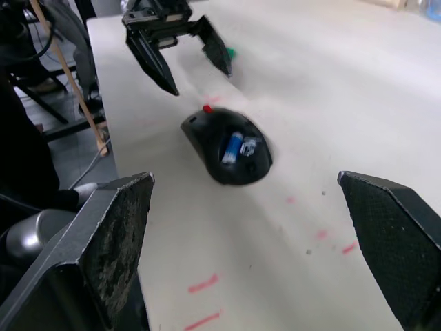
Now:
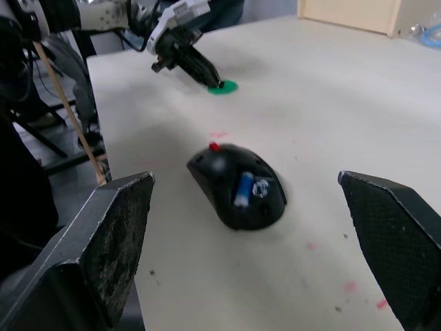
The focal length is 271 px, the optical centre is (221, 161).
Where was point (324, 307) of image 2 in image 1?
[295, 250]
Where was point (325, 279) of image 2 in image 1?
[300, 228]
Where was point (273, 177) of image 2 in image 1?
[261, 138]
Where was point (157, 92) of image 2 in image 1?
hidden
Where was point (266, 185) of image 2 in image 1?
[253, 145]
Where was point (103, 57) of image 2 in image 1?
[102, 19]
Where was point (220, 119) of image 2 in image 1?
[216, 84]
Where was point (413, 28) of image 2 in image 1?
[419, 1]
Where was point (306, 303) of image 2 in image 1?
[280, 247]
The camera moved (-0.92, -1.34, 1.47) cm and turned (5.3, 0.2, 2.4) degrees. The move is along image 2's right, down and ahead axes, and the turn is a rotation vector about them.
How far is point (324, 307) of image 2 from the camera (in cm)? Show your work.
Same point in image 1: (295, 250)
Lens distortion: small
Without the rotation = (295, 250) rotated by (-5.3, -0.2, -2.4) degrees = (301, 275)
Disparity in y = 275 - 307 = -32 px
Pixels from centre = 275 - 161 = 114 px
Depth = (focal length * move down - pixels from centre * move ahead) / disparity = (271 * (-1.34) - 114 * 1.47) / (-32) = (-363.14 - 167.58) / (-32) = -530.72 / (-32) = 16.6 cm
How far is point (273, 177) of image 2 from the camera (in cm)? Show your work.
Same point in image 1: (261, 138)
Lens distortion: small
Without the rotation = (261, 138) rotated by (-5.3, -0.2, -2.4) degrees = (259, 161)
Disparity in y = 161 - 177 = -16 px
Pixels from centre = 161 - 161 = 0 px
Depth = (focal length * move down - pixels from centre * move ahead) / disparity = (271 * (-1.34) - 0 * 1.47) / (-16) = (-363.14 - 0) / (-16) = -363.14 / (-16) = 22.7 cm
